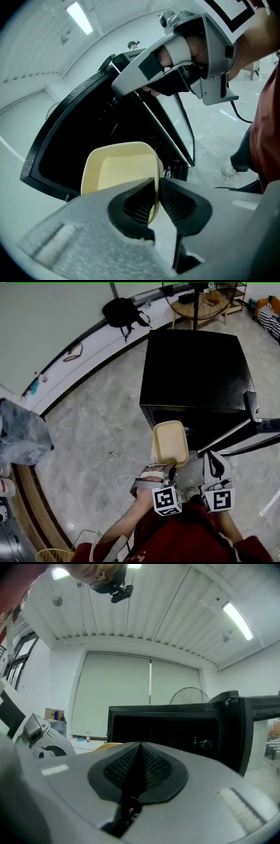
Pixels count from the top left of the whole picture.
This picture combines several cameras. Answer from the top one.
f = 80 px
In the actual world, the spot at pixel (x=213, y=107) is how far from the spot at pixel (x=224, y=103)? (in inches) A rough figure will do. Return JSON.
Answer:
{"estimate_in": 8}
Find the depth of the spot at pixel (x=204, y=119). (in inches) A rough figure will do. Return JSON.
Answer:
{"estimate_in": 38}
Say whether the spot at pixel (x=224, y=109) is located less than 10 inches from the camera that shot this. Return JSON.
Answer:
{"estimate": false}
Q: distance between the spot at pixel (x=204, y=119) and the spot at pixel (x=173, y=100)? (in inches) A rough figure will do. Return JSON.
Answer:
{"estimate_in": 31}
